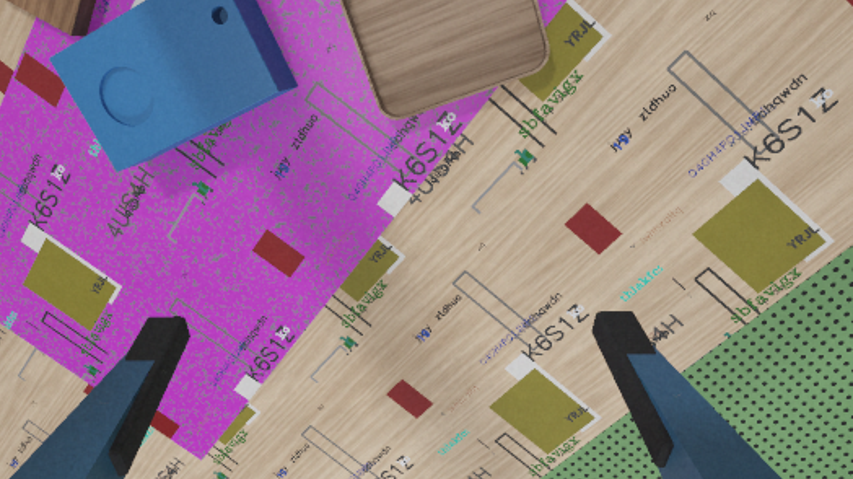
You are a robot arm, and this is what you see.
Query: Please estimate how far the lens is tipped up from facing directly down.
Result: around 22°
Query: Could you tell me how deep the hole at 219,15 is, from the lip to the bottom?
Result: around 1 cm
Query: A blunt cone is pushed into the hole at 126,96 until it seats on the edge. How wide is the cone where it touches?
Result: around 4 cm
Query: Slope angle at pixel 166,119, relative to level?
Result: around 0°
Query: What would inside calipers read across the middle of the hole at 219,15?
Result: around 1 cm
